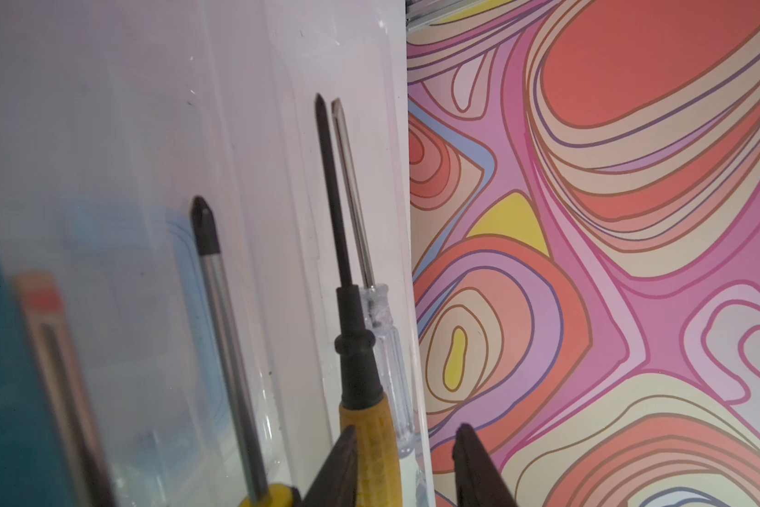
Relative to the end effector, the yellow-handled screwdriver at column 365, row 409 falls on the left.
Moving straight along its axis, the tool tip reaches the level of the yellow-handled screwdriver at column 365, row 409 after 19 mm.
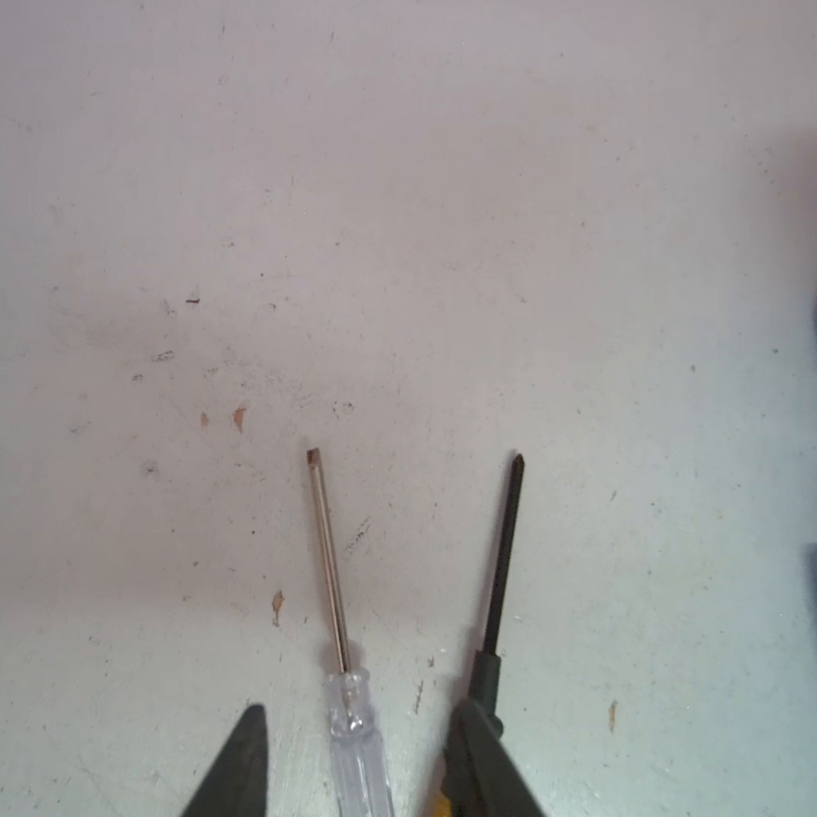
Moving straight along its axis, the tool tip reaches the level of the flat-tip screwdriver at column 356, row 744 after 51 mm.
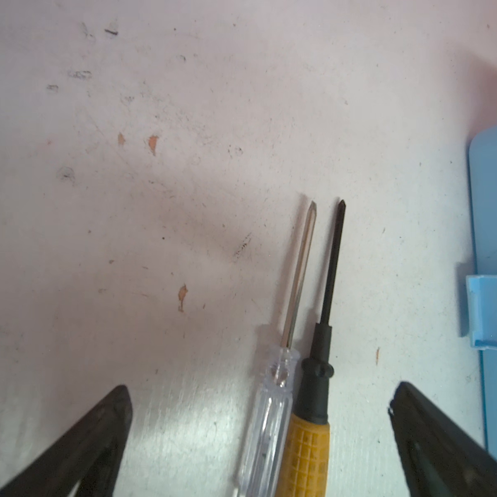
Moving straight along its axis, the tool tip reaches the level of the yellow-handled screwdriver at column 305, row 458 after 10 mm.
